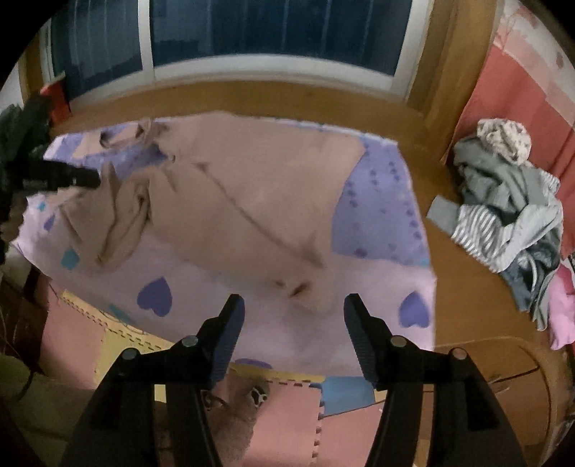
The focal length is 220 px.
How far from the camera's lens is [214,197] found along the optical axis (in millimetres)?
249

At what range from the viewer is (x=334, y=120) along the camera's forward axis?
369 mm

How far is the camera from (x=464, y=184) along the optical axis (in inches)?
11.99

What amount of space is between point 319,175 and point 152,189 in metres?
0.222

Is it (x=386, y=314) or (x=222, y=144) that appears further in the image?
(x=222, y=144)

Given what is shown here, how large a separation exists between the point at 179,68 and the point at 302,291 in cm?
60.2

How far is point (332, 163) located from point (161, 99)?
0.416 meters

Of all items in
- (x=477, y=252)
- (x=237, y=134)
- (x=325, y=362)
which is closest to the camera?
(x=325, y=362)

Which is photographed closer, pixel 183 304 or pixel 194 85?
pixel 183 304

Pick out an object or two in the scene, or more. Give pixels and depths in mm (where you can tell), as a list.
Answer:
- sheet [377,204]: 264 mm
- garment [230,200]: 247 mm
- window [272,32]
- wooden platform [449,287]: 215 mm

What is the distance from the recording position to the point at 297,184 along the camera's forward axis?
27.2 centimetres

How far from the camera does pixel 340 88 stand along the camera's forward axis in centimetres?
33.2

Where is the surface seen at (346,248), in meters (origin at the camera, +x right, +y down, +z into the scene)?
(0.058, 0.008, 0.223)

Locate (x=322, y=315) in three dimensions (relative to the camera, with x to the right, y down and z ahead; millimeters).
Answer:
(27, 65, 182)

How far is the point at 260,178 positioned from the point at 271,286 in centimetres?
14.5

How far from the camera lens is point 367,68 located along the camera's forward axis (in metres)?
0.347

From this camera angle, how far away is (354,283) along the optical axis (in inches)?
7.89

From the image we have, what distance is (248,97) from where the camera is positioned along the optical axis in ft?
1.175
